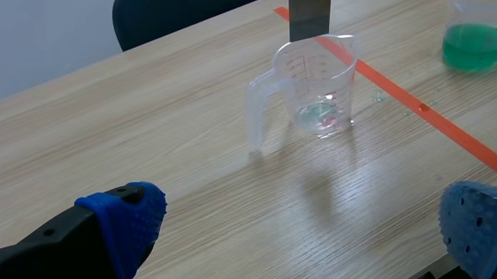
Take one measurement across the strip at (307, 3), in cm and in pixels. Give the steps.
True size ~ 3.6 cm
Opposite edges: (288, 3), (330, 3)
Apparent size = 330 - 288 = 42 px
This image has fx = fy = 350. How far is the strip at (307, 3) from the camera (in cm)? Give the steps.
Distance = focal length * true size / apparent size = 350 * 3.6 / 42 = 30.0 cm
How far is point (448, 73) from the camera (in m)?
0.454
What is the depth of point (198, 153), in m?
0.428
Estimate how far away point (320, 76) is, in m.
0.427
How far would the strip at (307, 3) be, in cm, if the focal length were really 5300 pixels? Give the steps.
Distance = focal length * true size / apparent size = 5300 * 3.6 / 42 = 454.3 cm
